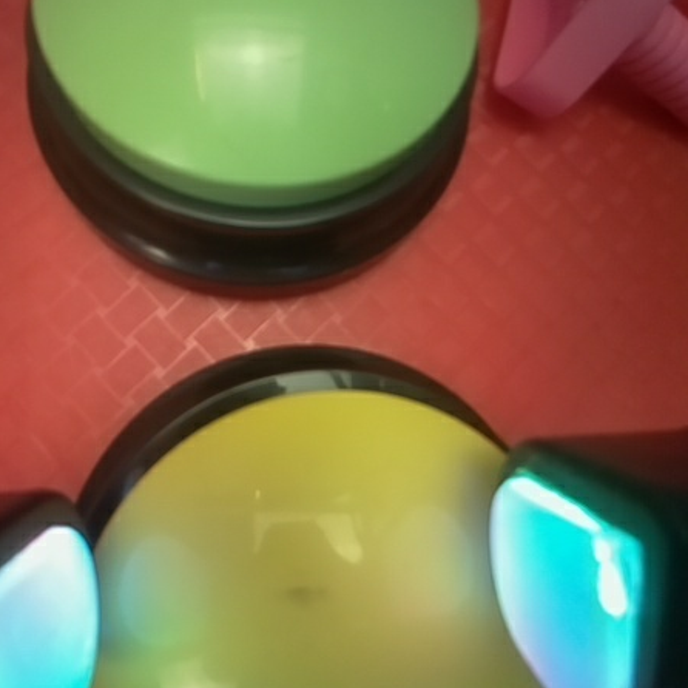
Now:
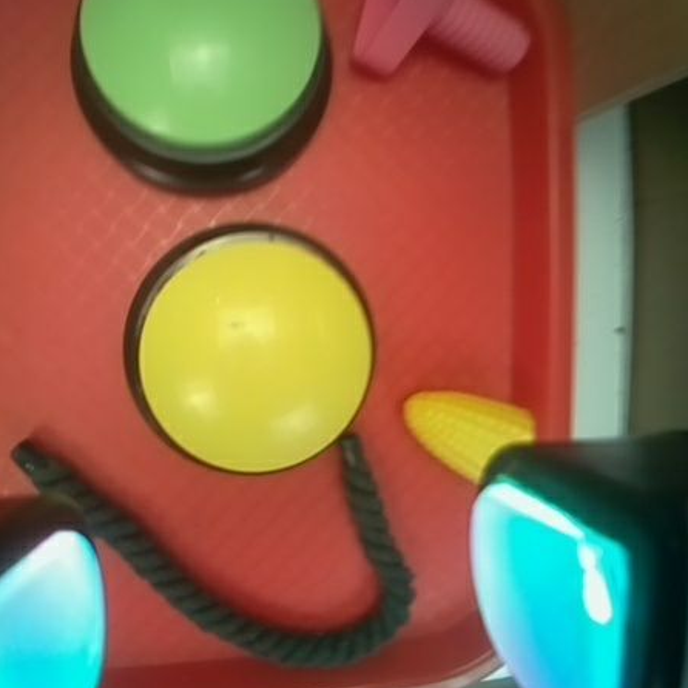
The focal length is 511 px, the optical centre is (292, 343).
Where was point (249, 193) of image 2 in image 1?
[317, 295]
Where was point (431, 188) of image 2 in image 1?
[615, 304]
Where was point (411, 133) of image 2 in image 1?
[583, 213]
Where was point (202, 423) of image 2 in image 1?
out of view
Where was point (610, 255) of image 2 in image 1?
out of view
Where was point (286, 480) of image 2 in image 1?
out of view
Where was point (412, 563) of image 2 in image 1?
out of view
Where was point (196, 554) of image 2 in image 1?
out of view
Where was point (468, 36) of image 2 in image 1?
[683, 68]
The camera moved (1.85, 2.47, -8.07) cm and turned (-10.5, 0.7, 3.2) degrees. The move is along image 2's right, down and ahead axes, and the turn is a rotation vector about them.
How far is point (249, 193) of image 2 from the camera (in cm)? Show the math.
Match in image 1: (317, 295)
Lens distortion: small
With the camera's turn undone = (317, 295) rotated by (10.5, -0.7, -3.2) degrees = (306, 197)
Disparity in x = 306 − 249 = 57 px
Pixels from centre = 306 − 292 = 14 px
Depth = (focal length × move right − pixels from centre × move ahead) / disparity = (511 × 1.85 − 14 × (-8.07)) / 57 = (945.35 − (-112.98)) / 57 = 1058.33 / 57 = 18.6 cm
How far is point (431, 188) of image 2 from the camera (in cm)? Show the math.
Match in image 1: (615, 304)
Lens distortion: too large to triangulate
Estimated depth ≈ 18.9 cm
